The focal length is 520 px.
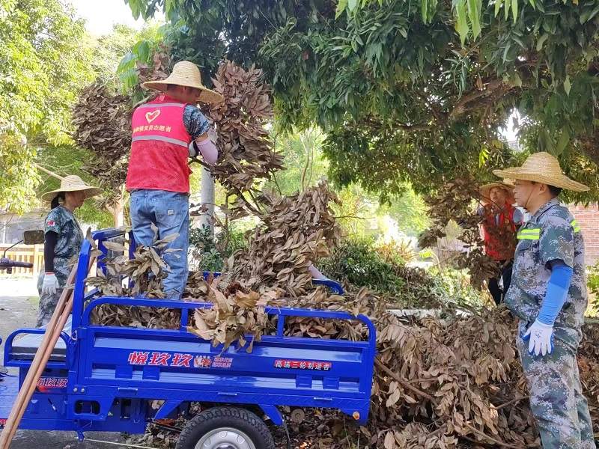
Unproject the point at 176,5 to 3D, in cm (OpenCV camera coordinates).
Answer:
(-110, -195, 465)

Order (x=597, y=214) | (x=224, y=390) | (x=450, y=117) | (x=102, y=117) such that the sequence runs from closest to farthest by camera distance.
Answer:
(x=224, y=390)
(x=102, y=117)
(x=450, y=117)
(x=597, y=214)

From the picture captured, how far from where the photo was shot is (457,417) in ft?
11.0

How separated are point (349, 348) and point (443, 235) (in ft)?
9.07

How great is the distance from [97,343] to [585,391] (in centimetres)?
360

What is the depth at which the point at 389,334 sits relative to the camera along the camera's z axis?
11.5 feet

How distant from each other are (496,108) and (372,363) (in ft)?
11.6

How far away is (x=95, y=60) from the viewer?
1688 cm

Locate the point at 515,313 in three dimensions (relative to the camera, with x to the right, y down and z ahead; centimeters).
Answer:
(138, 57, 334)

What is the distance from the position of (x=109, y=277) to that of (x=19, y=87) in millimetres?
8727

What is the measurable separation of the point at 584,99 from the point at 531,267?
133 centimetres

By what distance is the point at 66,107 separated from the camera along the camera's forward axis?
12.4m

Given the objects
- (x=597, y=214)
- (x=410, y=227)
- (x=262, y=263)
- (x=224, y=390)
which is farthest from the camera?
(x=410, y=227)

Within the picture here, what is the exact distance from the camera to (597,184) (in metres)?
7.82

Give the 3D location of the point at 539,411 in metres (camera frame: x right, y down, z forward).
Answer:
(1.45, 1.13, 3.14)

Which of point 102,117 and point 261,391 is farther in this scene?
point 102,117

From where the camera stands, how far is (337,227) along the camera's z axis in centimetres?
365

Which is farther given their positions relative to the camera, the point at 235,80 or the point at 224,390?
the point at 235,80

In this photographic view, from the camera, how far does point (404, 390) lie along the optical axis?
3.50 meters

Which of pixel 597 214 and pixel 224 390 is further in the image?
pixel 597 214

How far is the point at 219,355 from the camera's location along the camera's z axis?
2.97 metres

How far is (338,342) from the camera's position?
307 cm

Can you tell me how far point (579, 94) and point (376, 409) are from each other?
2605mm
